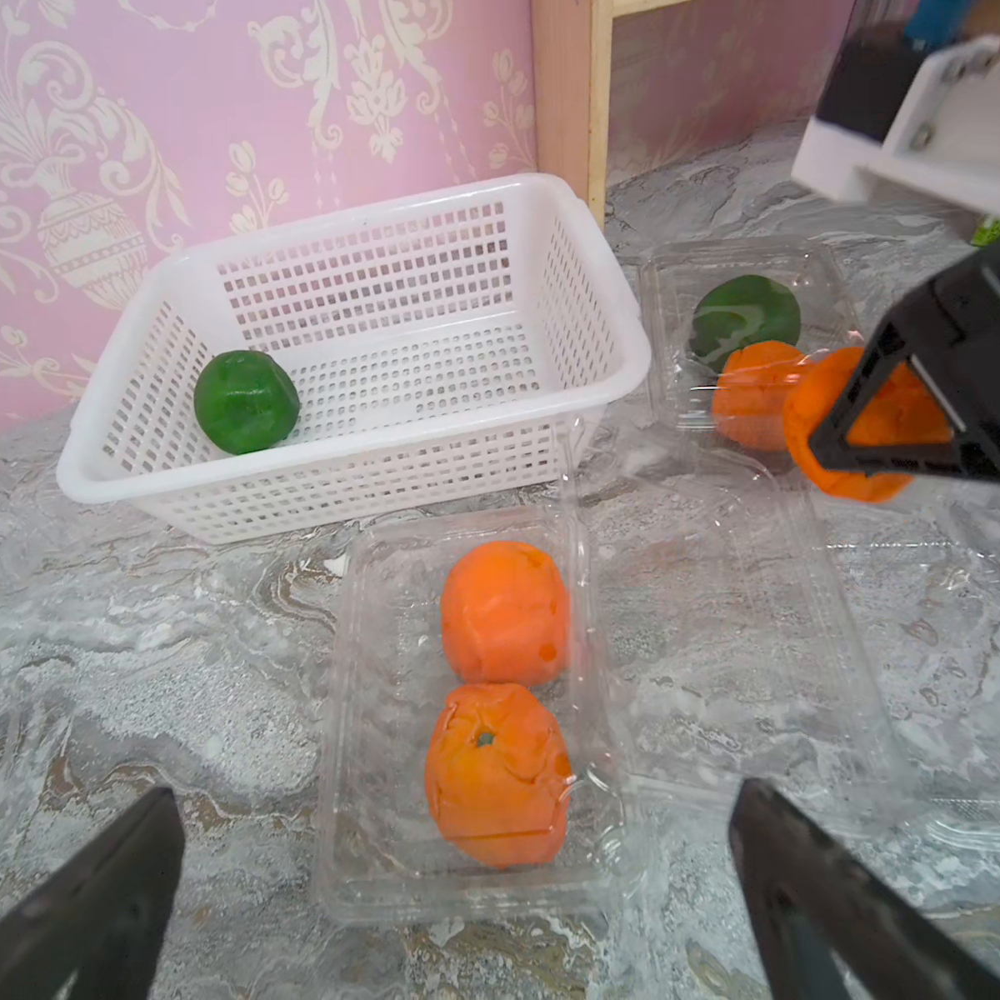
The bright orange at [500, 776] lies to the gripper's right.
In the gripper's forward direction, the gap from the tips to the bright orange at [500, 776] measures 9.4cm.
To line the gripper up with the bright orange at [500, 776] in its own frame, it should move 1.7cm right and 11.3cm down.
